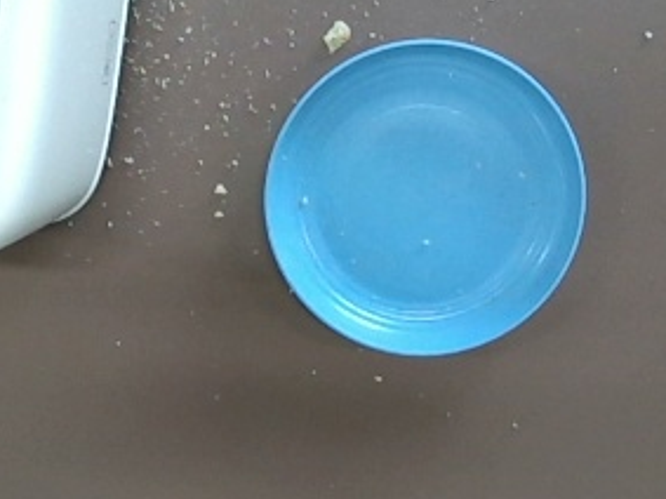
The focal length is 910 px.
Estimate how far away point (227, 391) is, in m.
0.615
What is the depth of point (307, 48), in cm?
57.0
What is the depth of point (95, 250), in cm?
59.8
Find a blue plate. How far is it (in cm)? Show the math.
Location: (424, 182)
Edges: (264, 197), (584, 197)
Apparent size = 584 - 264 = 320 px
Physical size ≈ 19.7 cm
Depth = focal length × physical size / apparent size = 910 × 19.7 / 320 = 56.0 cm
